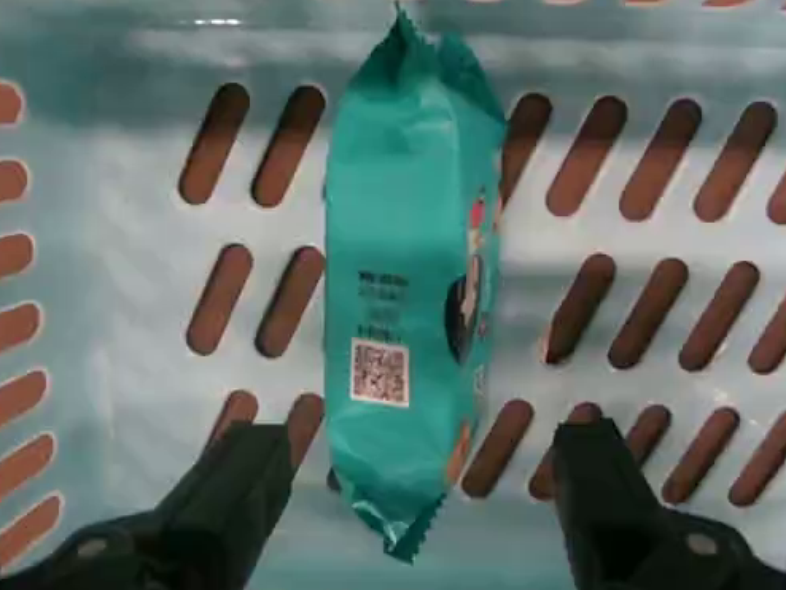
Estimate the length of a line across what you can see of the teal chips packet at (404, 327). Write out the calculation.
Physical size ≈ 12.2 cm
Edges: (391, 556), (422, 32)
Size in pixels = √((422 - 391)² + (556 - 32)²) = 525 px
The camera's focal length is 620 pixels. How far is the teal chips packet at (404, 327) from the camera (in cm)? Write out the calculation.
Distance = focal length × physical size / size in pixels = 620 × 12.2 / 525 = 14.4 cm
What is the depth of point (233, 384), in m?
0.19
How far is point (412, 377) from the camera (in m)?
0.14
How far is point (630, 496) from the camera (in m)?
0.11
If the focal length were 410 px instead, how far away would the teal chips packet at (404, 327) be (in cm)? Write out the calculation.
Distance = focal length × physical size / size in pixels = 410 × 12.2 / 525 = 9.5 cm
